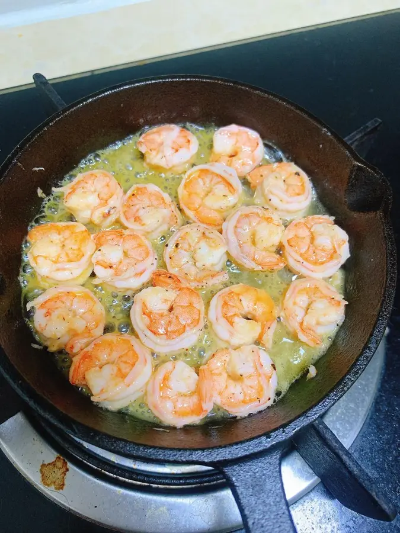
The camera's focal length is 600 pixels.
camera to the shrimp seen at 113,370 distance pls
[A] 17.7 cm
[B] 33.4 cm
B
The spot at pixel 242,142 is how far from the camera?
[A] 140.2 cm
[B] 76.2 cm
[C] 41.4 cm
[D] 22.5 cm
C
distance camera the spot at pixel 340,122
[A] 92.8 cm
[B] 49.3 cm
B
Estimate depth: the spot at pixel 50,145.
[A] 21.4 cm
[B] 69.2 cm
[C] 11.9 cm
[D] 38.5 cm
D
Find the distance between the spot at pixel 127,88 and the shrimp seen at 113,370.
[A] 18.6 cm
[B] 8.6 cm
[C] 1.8 cm
[D] 4.0 cm
A
Distance of the spot at pixel 127,88 from the lens?
[A] 39.6 cm
[B] 62.7 cm
A
